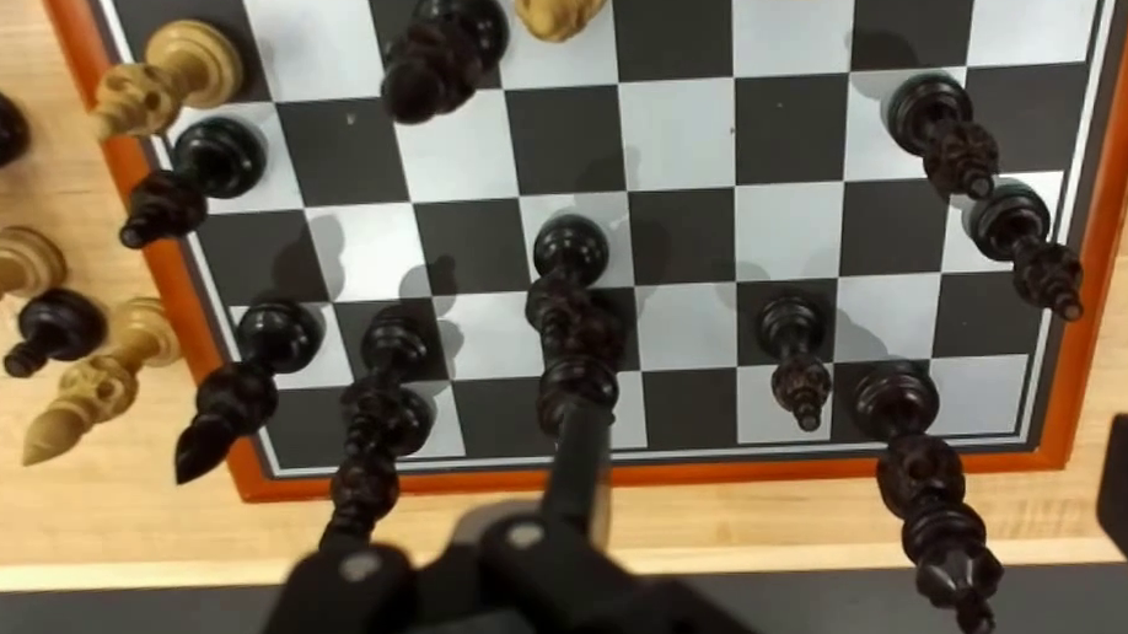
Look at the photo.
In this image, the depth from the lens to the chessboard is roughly 316 millimeters.
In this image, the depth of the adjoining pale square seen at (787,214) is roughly 333 millimeters.
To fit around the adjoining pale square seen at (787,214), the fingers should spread 39 millimeters.
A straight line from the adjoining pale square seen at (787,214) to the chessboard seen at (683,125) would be 50 millimeters long.
